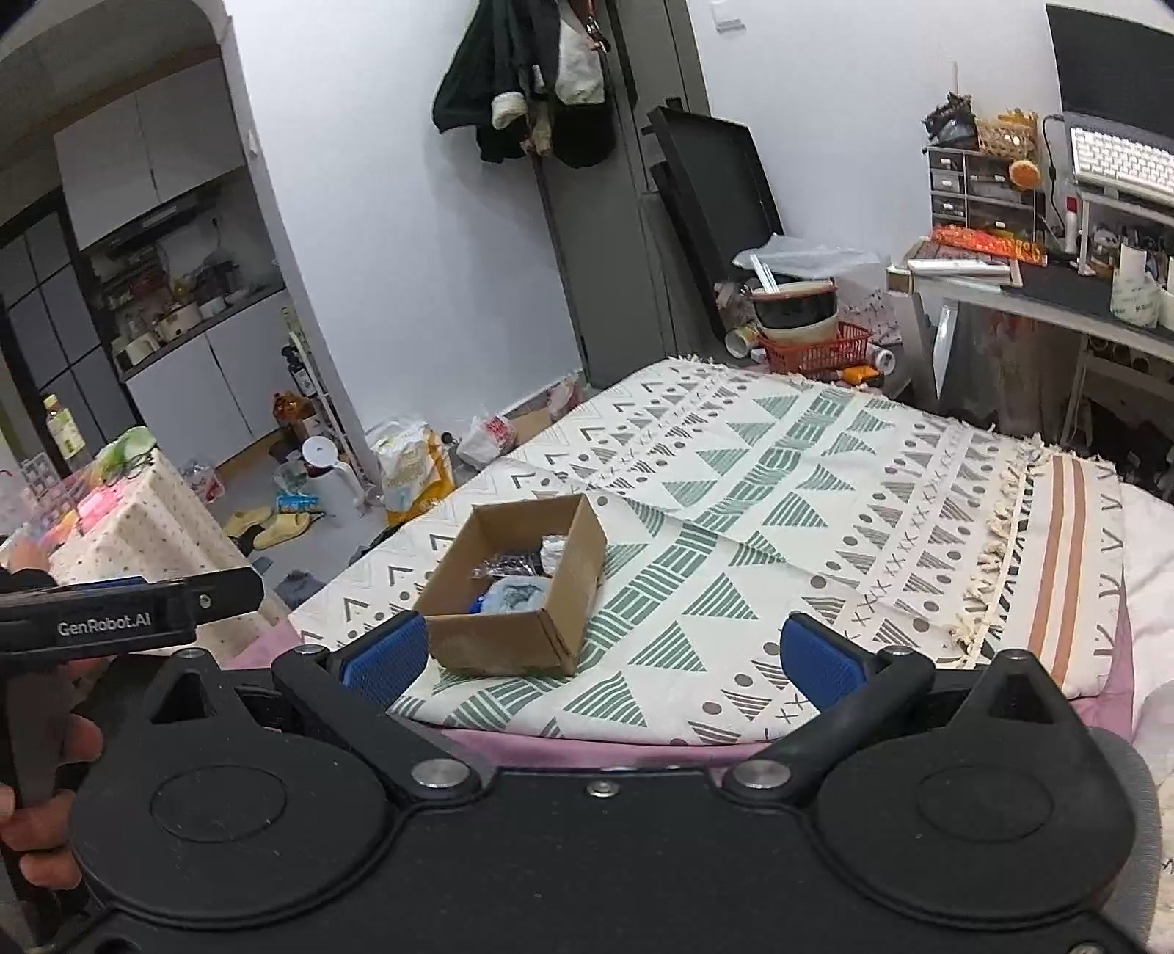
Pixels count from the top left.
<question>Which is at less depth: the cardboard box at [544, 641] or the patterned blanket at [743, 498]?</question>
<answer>the cardboard box</answer>
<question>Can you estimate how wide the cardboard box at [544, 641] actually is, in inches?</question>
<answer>approximately 7.6 in</answer>
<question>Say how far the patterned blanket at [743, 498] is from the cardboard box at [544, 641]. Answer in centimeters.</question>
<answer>approximately 35.4 cm</answer>
